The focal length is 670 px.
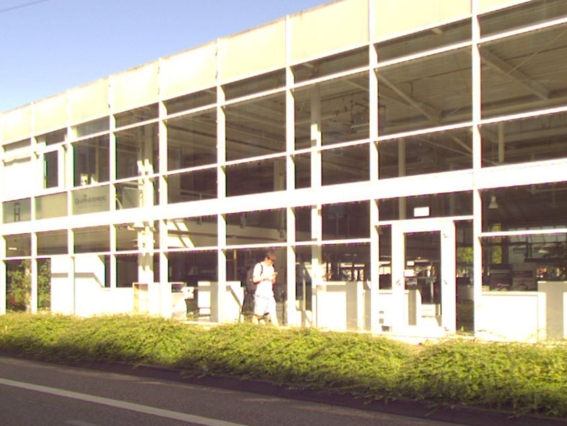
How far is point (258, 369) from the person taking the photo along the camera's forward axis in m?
8.91

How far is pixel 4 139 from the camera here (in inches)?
921

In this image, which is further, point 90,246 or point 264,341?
point 90,246

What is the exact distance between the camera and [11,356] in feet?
41.5

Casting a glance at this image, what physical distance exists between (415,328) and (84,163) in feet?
56.7

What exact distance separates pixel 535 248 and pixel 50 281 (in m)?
29.4

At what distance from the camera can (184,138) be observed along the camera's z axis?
21.6m

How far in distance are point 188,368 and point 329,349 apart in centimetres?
240

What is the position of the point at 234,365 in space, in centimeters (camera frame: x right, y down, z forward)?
(-69, 206, 918)

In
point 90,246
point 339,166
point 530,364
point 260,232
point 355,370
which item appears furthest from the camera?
point 339,166

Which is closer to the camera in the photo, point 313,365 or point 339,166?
point 313,365

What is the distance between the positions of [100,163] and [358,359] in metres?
20.3

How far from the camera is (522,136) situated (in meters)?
24.6

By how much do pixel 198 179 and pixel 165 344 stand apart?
2086cm

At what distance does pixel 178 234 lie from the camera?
859 inches

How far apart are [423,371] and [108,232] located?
49.9ft

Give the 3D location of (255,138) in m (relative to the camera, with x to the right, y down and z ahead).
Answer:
(-1.02, -2.53, 23.77)

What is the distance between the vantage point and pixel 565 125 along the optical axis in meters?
23.6

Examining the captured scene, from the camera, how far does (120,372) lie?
10.4 m

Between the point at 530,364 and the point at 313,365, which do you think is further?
the point at 313,365

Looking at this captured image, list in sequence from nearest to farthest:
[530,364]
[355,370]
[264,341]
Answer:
[530,364] < [355,370] < [264,341]

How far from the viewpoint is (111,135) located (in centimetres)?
1936

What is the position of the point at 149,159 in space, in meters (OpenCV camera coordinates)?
(-4.02, -1.53, 19.97)
